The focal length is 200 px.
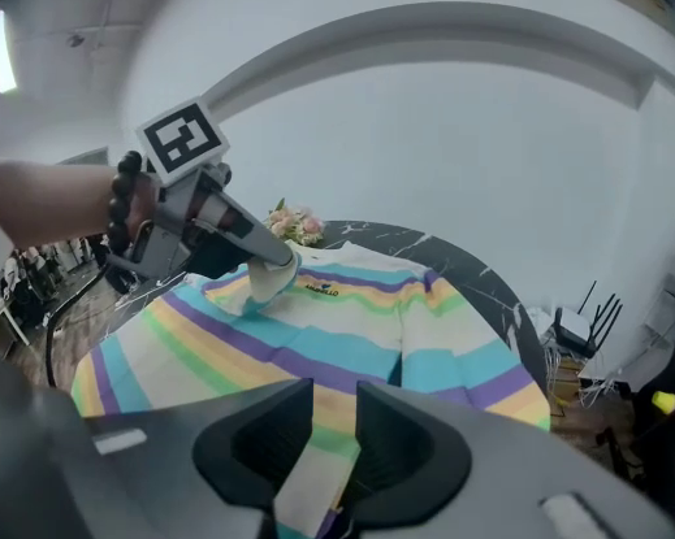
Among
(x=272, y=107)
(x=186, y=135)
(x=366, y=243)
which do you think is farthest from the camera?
(x=272, y=107)

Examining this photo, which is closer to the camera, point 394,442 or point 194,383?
point 394,442

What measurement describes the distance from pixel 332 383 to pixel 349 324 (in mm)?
75

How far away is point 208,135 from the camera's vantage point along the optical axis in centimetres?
13.5

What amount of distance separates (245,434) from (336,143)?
0.980m

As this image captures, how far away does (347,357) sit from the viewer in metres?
0.179

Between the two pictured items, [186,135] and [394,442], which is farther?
[186,135]

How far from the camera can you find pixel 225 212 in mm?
166

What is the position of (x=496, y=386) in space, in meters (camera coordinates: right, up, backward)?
(0.147, -0.105, -0.132)

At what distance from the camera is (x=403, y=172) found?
0.737 meters

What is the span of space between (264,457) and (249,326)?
7.63 inches

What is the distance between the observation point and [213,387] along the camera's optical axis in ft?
0.511

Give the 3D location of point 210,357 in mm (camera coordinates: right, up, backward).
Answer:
(-148, -100, -190)

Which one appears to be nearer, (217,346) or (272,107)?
(217,346)

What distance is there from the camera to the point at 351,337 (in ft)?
0.655

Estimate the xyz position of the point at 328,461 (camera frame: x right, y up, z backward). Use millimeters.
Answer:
(-7, -132, -100)

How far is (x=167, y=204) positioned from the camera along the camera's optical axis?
131 millimetres

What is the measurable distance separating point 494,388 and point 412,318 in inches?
4.16

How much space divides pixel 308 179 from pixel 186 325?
0.891 metres

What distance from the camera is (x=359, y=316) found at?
0.231m

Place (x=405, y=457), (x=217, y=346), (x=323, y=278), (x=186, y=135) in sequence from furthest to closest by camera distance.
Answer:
(x=323, y=278) > (x=217, y=346) > (x=186, y=135) > (x=405, y=457)

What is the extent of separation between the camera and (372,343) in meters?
0.188

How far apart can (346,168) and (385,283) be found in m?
0.727
